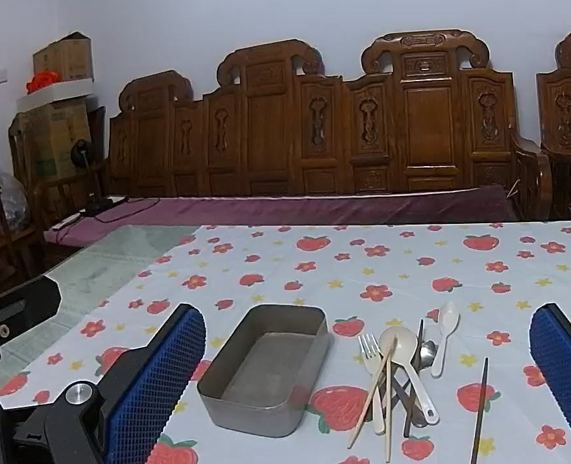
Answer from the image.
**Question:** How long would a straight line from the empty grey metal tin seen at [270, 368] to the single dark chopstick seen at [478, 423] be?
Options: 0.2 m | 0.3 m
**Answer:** 0.3 m

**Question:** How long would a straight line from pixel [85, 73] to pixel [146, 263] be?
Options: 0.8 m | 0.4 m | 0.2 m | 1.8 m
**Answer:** 1.8 m

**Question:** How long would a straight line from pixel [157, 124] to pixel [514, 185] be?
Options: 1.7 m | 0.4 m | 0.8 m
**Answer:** 1.7 m

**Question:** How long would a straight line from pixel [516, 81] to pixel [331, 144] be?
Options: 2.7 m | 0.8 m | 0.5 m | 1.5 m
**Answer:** 0.8 m

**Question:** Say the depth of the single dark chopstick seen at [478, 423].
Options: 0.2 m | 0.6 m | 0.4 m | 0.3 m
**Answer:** 0.4 m

